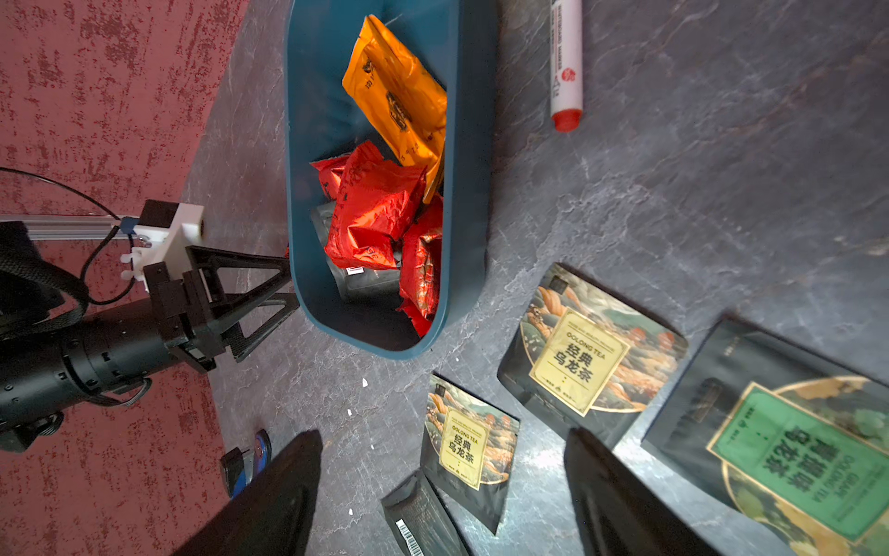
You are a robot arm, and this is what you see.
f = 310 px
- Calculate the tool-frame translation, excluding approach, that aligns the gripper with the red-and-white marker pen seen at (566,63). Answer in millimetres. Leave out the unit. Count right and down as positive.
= [66, -106]
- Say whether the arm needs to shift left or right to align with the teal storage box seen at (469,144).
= right
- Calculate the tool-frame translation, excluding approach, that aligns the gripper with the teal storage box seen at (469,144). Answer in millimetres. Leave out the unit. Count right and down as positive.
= [15, -70]
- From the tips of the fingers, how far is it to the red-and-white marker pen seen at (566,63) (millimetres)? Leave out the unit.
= 182
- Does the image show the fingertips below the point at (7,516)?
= no
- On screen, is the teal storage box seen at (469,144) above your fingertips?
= yes
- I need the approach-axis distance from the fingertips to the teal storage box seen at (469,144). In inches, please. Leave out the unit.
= 4.6
